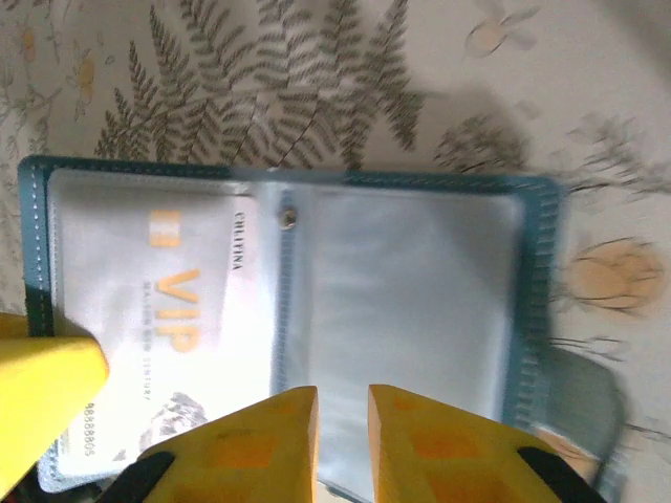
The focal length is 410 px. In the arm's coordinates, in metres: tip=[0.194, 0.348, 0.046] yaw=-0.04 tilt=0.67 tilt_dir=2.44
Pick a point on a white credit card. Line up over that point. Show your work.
White credit card: at (157, 277)
Going straight down, the gripper lands at: (398, 368)
Error right in the picture ~ -0.063 m
Error up in the picture ~ 0.026 m
Picture right, in the arm's axes = (cos(yaw), sin(yaw)) = (cos(-0.04), sin(-0.04)) = (0.999, -0.040)
Picture up, in the arm's axes = (-sin(yaw), cos(yaw)) = (0.040, 0.999)
Move = error right * picture right + error up * picture up = -0.063 * (0.999, -0.040) + 0.026 * (0.040, 0.999) = (-0.062, 0.028) m
New position = tip + move = (0.194, 0.348) + (-0.062, 0.028) = (0.132, 0.376) m
Length of the move = sqrt((-0.062)**2 + 0.028**2) = 0.068 m
Lined up before the move (within 0.02 m)? 0.068 >= 0.02, so no
